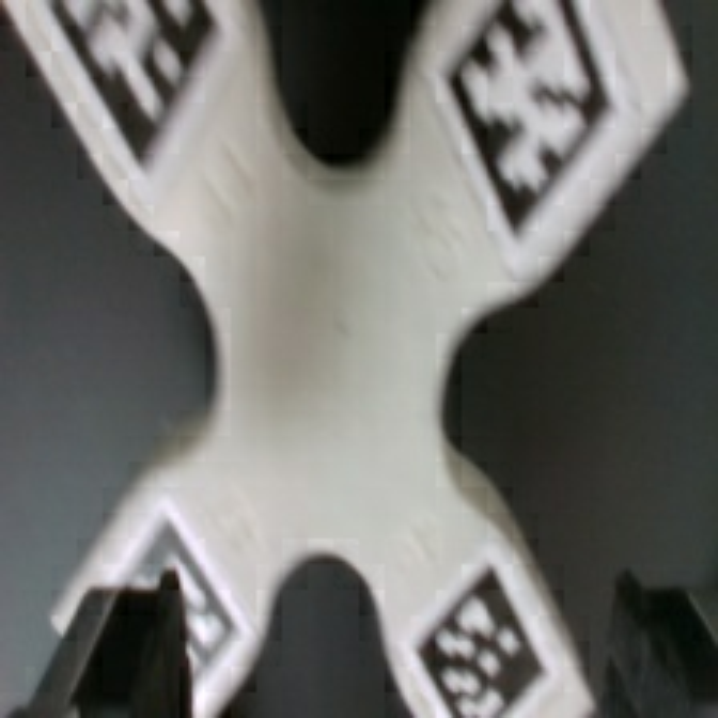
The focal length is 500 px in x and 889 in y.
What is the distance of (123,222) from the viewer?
126 millimetres

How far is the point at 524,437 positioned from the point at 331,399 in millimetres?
68

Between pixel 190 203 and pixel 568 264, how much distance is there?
92 mm

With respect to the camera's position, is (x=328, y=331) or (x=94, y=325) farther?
(x=94, y=325)

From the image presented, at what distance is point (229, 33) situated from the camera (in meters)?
0.08

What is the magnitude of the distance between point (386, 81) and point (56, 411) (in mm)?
101

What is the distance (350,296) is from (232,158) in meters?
0.02

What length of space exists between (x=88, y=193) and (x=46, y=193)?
0.01 meters

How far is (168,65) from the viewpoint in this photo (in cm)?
8.2

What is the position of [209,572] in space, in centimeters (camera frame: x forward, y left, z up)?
(10.2, 3.1, -2.5)

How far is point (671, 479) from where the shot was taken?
14.1 centimetres

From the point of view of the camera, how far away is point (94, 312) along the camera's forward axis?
0.13 m

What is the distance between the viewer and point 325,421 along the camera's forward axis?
95mm

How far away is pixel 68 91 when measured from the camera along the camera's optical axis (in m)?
0.08

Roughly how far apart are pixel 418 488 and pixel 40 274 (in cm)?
10.2

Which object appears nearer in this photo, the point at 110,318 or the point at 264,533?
the point at 264,533

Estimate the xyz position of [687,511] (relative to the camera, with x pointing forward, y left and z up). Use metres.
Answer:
(0.143, -0.091, -0.025)

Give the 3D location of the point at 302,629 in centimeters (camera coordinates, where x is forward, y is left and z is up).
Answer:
(15.1, 1.8, -4.6)

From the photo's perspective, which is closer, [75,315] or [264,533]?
[264,533]

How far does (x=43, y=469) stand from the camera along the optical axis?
142 mm

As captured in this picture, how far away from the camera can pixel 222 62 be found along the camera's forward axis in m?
0.08
